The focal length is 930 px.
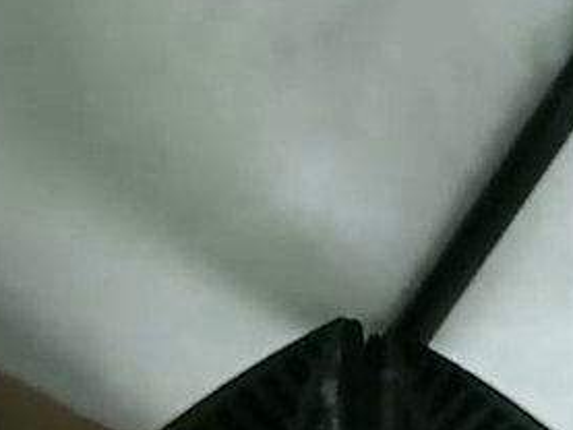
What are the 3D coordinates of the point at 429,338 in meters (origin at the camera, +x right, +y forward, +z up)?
(0.019, 0.121, -0.016)

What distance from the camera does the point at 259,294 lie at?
0.128m

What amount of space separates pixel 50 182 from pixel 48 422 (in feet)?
0.150

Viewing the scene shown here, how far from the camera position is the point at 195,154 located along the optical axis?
118mm

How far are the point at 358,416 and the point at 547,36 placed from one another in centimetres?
5.6

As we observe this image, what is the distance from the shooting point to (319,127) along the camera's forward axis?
111 mm

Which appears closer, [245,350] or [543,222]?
[543,222]

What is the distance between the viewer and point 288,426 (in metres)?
0.106

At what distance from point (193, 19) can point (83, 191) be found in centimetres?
3.0

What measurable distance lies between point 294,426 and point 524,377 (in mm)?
35

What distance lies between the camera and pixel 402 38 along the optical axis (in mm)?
102

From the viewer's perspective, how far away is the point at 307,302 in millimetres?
126

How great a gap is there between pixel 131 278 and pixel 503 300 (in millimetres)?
51

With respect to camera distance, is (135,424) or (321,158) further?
(135,424)

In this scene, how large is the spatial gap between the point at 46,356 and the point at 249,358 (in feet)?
0.105

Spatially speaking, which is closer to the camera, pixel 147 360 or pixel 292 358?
pixel 292 358

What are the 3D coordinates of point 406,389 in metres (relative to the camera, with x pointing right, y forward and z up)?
(0.014, 0.111, -0.021)

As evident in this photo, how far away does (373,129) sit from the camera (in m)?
0.109

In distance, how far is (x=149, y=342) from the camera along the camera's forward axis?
13.5cm

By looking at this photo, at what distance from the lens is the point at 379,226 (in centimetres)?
11.6

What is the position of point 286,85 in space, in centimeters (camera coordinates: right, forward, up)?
(0.0, 11.0, 1.5)
